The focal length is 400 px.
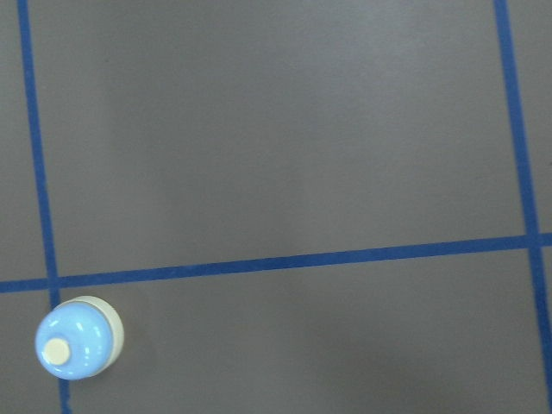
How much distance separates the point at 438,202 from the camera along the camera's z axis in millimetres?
310

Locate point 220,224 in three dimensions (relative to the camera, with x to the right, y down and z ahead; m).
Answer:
(-0.046, 0.016, 0.329)

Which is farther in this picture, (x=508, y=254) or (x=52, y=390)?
(x=52, y=390)

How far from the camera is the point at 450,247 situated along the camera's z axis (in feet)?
1.01

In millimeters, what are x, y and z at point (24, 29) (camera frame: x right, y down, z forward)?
(-222, -156, 350)

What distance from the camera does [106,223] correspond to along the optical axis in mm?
341

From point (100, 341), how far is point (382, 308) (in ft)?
0.73

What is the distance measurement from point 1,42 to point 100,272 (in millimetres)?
224

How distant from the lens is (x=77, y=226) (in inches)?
13.53

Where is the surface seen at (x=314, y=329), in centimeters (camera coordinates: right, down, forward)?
(3.1, 9.9, 32.0)

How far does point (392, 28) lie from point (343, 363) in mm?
269

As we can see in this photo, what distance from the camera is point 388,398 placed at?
12.35 inches

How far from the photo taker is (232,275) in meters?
0.33

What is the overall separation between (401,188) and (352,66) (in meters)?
0.10

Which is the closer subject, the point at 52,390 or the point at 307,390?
the point at 307,390

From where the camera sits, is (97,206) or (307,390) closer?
(307,390)

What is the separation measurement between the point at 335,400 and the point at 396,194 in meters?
0.17

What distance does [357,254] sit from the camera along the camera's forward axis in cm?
31.6

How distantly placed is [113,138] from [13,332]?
0.19m

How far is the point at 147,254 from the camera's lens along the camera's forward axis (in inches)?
13.24

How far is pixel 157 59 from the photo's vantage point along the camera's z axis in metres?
0.34
